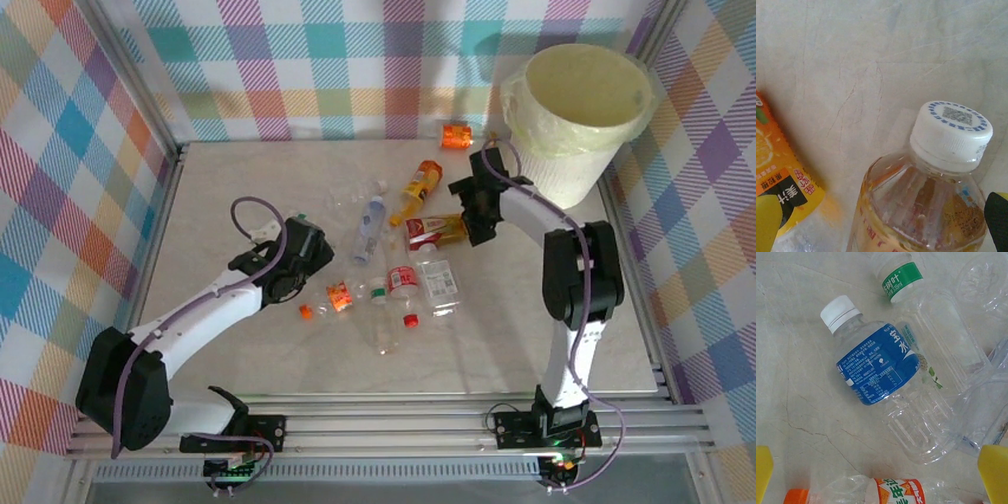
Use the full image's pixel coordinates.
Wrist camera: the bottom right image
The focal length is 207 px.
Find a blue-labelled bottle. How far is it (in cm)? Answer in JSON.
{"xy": [879, 365], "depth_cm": 15.6}
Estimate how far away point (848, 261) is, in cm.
22.7
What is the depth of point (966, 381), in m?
0.19
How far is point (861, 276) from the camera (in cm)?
23.0
